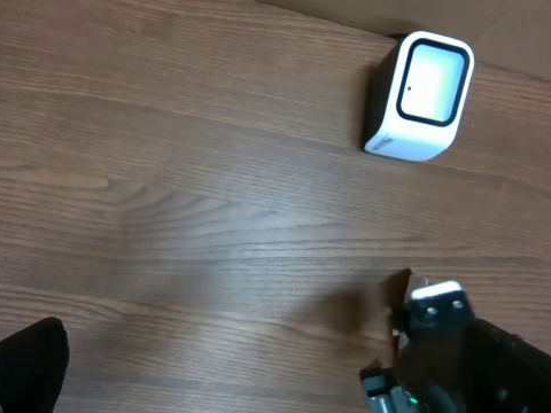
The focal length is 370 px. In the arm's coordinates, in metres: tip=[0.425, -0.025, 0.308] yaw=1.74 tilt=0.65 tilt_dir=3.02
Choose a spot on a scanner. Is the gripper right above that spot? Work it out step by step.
Scanner: at (421, 96)
Where the gripper would land: (194, 284)
Error right in the image ~ 0.230 m
Error up in the image ~ 0.200 m
Image right, in the arm's axes = (cos(yaw), sin(yaw)) = (cos(1.74), sin(1.74)) = (-0.168, 0.986)
Image up, in the arm's axes = (-sin(yaw), cos(yaw)) = (-0.986, -0.168)
Move = error right * image right + error up * image up = 0.230 * (-0.168, 0.986) + 0.200 * (-0.986, -0.168) = (-0.236, 0.193) m
Target = tip + move = (0.425, -0.025) + (-0.236, 0.193) = (0.189, 0.168) m
Distance to move = sqrt((-0.236)**2 + 0.193**2) = 0.305 m
Lined up (within 0.02 m)? 0.305 >= 0.02, so no
